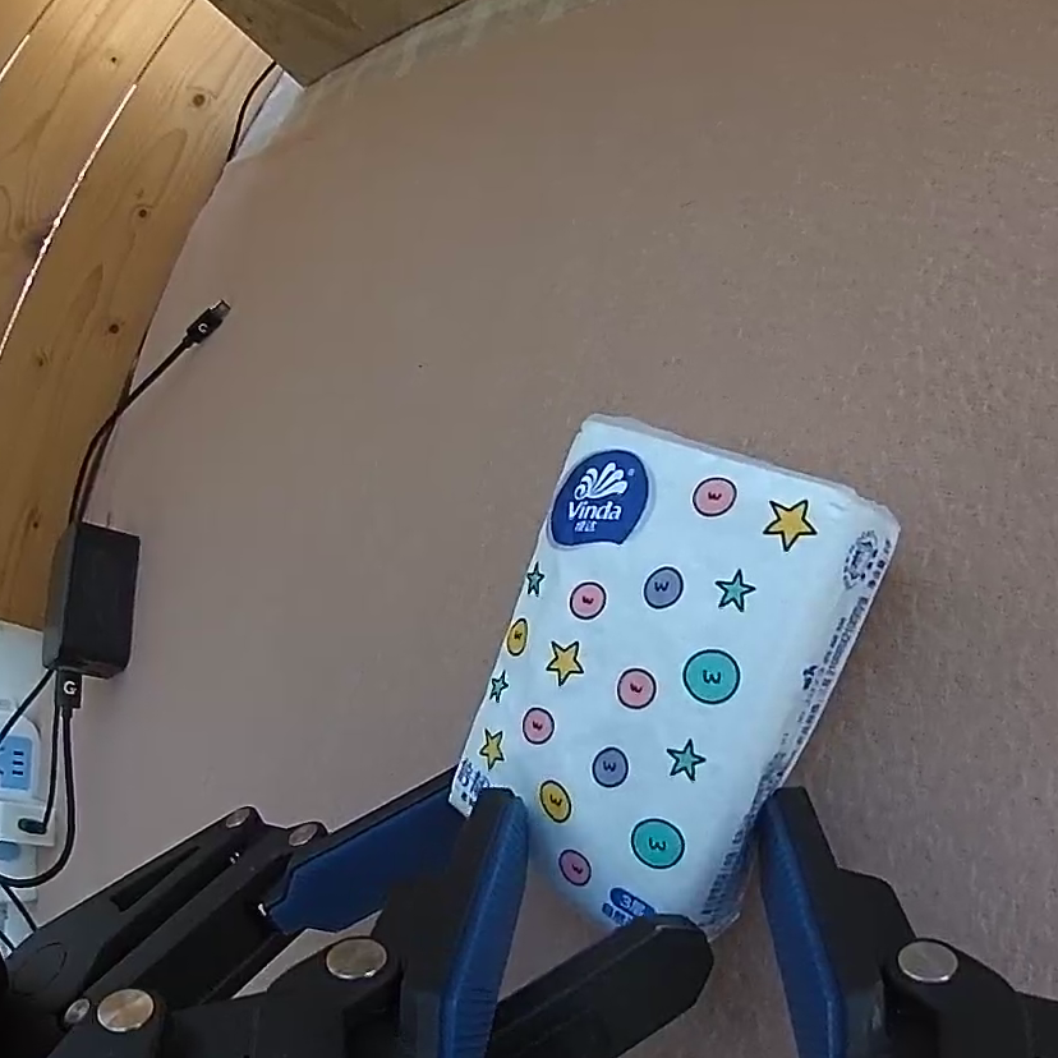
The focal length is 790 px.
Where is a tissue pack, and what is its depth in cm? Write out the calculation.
Location: (680, 663)
Endpoints: (573, 903), (748, 458)
Size in the image = sqrt((748 - 573)^2 + (903 - 458)^2) = 478 px
Actual size ≈ 7.1 cm
Depth = focal length * actual size / size in the image = 790 * 7.1 / 478 = 11.7 cm
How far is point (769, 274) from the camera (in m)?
0.156
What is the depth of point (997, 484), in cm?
12.2
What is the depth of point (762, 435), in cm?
15.0
